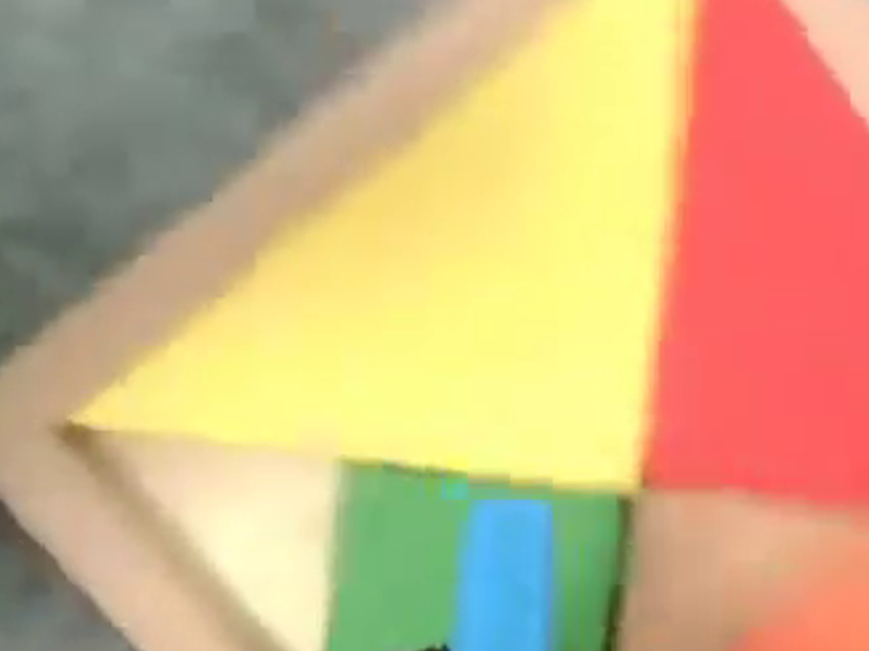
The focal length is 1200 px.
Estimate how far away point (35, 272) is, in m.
0.148
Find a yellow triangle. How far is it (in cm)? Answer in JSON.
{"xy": [455, 320], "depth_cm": 14.6}
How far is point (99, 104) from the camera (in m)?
0.146
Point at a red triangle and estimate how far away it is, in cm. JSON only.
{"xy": [838, 368], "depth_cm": 15.1}
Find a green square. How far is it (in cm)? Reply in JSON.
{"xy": [402, 514], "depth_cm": 14.7}
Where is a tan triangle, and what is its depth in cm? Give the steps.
Location: (248, 511)
Edges: (194, 559), (304, 459)
Size in the image = √((304 - 194)² + (559 - 459)²) = 149 px
Actual size ≈ 1.9 cm
Depth = focal length · actual size / size in the image = 1200 · 1.9 / 149 = 15.3 cm
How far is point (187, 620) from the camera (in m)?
0.149
